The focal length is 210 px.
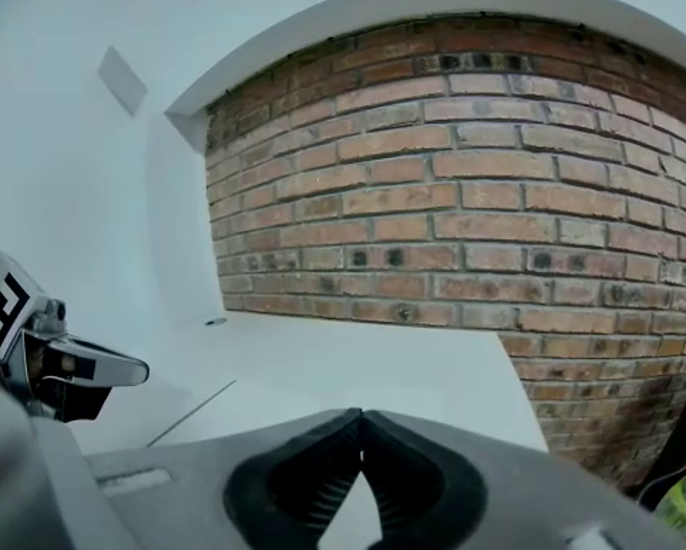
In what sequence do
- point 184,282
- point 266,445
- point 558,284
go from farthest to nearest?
point 184,282, point 558,284, point 266,445

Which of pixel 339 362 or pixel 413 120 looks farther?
pixel 413 120

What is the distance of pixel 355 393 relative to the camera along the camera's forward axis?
25.0 cm

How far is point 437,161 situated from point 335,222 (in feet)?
0.803

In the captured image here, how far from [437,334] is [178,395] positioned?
46.7 cm

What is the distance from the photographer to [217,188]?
62.8 cm

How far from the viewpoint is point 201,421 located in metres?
0.203

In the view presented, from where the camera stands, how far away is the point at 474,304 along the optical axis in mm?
383

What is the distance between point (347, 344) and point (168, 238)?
60.5cm

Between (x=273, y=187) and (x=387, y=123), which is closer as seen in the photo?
(x=387, y=123)

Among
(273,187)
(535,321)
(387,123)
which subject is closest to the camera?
(535,321)

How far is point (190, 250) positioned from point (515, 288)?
0.861 m

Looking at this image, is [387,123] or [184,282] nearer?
[387,123]

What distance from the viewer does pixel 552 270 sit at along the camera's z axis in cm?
30.8

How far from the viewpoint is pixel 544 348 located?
32.6 cm

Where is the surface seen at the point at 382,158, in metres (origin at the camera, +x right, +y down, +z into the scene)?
(0.077, -0.238, 0.418)

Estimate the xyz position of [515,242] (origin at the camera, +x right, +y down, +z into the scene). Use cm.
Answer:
(31.9, -6.9, 33.5)

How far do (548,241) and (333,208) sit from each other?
0.441 meters

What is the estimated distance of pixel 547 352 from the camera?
1.061ft

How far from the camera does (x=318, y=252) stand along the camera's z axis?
20.08 inches

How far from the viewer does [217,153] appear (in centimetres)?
61.1

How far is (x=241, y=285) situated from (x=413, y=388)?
22.75 inches

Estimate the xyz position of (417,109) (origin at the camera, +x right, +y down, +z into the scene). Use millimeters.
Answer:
(142, -337, 371)
